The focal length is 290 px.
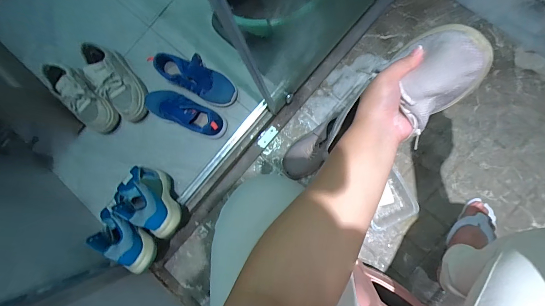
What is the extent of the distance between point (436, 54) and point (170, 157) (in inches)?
31.27

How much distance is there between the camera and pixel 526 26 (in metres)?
0.88

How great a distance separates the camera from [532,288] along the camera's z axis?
0.35m

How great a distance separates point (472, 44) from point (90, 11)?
1.19 meters

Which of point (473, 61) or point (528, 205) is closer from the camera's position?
point (473, 61)

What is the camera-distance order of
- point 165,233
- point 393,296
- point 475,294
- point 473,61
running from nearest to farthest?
point 473,61 → point 475,294 → point 393,296 → point 165,233

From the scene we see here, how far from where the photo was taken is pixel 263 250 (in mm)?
318

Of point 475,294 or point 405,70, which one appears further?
point 475,294

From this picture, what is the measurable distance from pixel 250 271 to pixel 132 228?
55.8 centimetres

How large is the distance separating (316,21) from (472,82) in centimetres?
66.0

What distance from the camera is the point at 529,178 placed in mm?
815

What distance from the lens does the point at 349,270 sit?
31.6 centimetres

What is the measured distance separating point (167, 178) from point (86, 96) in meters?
0.35

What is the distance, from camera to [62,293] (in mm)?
648

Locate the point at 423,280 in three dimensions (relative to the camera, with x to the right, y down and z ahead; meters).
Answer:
(0.420, 0.357, 0.814)

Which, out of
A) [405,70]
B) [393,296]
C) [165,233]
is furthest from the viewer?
[165,233]

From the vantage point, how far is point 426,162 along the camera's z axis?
0.84 metres

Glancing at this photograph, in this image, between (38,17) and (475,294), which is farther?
(38,17)

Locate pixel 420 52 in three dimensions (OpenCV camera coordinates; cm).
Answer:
(18.2, -12.5, 36.0)

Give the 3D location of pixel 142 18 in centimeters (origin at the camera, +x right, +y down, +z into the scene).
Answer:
(-45.8, -47.5, 103.1)

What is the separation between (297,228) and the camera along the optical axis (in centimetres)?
31.5

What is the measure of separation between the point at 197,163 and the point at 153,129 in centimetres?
18.4

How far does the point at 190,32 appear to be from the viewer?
3.289ft
